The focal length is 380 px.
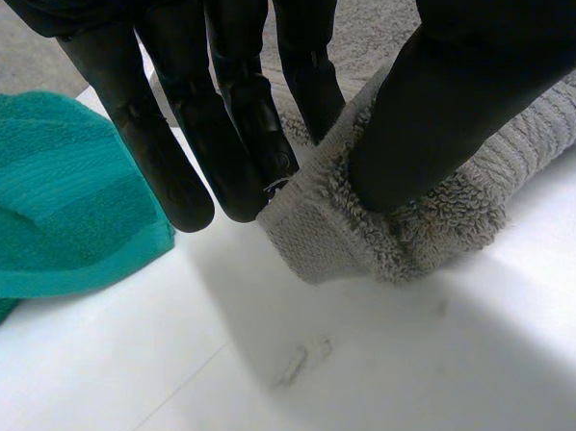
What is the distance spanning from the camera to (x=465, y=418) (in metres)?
0.099

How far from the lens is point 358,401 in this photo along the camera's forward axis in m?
0.114

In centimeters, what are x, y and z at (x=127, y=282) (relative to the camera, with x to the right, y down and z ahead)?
(-8.9, 3.7, 20.8)

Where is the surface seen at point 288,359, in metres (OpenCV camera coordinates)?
(0.000, 0.052, 0.134)

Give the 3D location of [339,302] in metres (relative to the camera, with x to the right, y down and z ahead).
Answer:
(0.019, 0.032, 0.138)

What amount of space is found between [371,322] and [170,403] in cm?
8.5

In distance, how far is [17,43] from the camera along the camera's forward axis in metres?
0.500

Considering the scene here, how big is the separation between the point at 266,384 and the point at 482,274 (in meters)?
0.082

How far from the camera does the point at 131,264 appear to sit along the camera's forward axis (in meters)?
0.210

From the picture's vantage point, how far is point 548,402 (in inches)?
3.74

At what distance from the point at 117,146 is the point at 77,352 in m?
0.127

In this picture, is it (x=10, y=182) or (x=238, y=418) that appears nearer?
(x=238, y=418)

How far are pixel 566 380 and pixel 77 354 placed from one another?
0.205 m

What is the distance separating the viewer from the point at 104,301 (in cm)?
20.7

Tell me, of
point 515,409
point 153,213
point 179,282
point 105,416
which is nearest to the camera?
point 515,409

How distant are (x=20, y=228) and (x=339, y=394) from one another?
8.55 inches

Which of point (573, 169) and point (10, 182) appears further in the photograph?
point (10, 182)

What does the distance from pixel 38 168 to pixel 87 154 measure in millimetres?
28

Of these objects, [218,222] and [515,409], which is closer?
[515,409]

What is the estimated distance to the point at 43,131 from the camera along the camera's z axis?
0.238 metres

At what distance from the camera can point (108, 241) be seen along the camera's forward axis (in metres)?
0.220

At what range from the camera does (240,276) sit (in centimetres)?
17.0

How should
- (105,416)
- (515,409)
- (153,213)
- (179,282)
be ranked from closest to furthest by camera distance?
(515,409)
(105,416)
(179,282)
(153,213)
